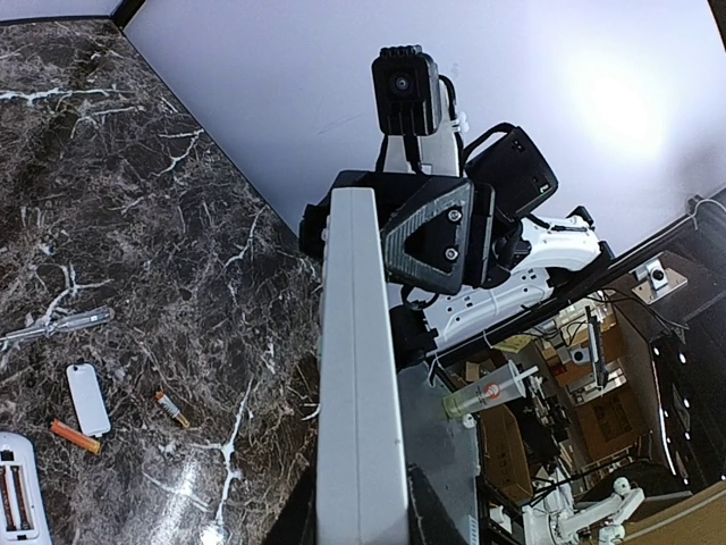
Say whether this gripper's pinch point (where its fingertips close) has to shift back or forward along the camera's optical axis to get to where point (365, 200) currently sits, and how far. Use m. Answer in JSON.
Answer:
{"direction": "forward", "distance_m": 0.069}

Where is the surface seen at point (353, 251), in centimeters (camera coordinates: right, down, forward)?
(0.0, -0.8, 13.5)

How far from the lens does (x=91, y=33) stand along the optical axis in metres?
0.443

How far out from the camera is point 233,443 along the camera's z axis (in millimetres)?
364

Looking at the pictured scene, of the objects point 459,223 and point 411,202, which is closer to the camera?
point 411,202

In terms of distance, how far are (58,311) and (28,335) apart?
0.135 feet

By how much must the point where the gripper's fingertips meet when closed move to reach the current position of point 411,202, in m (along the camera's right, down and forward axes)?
(0.025, -0.088, 0.087)

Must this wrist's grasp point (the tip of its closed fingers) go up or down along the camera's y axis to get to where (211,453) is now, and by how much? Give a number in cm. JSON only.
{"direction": "down", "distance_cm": 12.1}

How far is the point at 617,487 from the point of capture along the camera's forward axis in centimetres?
75.3

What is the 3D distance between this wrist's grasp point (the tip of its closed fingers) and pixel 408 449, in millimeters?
603

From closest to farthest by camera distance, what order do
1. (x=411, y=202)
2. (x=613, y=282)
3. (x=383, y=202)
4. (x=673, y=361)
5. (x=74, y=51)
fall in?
1. (x=411, y=202)
2. (x=383, y=202)
3. (x=74, y=51)
4. (x=613, y=282)
5. (x=673, y=361)

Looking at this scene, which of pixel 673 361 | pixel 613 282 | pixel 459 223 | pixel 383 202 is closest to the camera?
pixel 459 223

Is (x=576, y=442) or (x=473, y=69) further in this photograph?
(x=576, y=442)

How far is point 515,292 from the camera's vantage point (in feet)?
1.744

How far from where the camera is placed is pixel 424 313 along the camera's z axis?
0.560 meters

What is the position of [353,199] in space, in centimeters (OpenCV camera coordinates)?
(0.0, -3.2, 16.3)

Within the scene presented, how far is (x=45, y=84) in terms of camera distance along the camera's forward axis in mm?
341

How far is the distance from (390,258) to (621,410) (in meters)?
5.736

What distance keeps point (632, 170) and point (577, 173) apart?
0.125 meters

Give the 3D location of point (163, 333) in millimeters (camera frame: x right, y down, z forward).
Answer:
(-194, 60, 364)

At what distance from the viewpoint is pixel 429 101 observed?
201 mm

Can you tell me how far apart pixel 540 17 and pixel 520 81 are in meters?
0.124

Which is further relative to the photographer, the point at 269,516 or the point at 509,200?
the point at 269,516

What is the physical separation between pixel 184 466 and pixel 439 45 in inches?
26.70

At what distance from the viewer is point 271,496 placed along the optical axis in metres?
0.363

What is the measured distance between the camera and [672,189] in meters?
0.602

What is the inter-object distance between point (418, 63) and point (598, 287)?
731 mm
